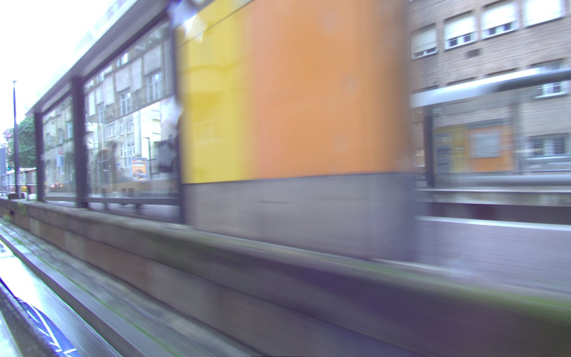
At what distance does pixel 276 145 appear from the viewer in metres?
1.95

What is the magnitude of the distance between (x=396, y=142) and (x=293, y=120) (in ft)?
2.44

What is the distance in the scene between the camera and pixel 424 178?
150 centimetres

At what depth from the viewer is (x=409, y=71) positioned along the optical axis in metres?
1.51

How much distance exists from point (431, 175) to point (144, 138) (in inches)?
1818

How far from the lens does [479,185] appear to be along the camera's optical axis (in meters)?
1.43

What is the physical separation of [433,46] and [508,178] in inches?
27.0

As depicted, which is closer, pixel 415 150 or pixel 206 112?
pixel 415 150

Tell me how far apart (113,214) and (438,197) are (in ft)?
16.2

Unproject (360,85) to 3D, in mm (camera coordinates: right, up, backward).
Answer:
(424, 476, -1583)

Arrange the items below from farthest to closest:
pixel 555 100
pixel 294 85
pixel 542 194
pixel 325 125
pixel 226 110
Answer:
pixel 226 110 → pixel 294 85 → pixel 325 125 → pixel 542 194 → pixel 555 100

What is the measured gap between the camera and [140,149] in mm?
42107

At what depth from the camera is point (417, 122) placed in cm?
150

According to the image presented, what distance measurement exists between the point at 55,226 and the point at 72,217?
1238mm

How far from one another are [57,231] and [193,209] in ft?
10.5

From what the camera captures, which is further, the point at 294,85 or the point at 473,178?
the point at 294,85

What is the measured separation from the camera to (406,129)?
154 centimetres

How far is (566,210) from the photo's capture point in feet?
3.92

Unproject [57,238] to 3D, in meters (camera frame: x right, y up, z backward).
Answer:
(-4.58, -1.21, -6.08)

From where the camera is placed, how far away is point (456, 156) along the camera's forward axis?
145 cm

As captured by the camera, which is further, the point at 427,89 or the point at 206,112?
the point at 206,112

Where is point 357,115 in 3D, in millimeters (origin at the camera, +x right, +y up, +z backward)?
(408, 318, -1575)

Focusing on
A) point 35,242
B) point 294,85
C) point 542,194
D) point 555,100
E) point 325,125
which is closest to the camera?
point 555,100
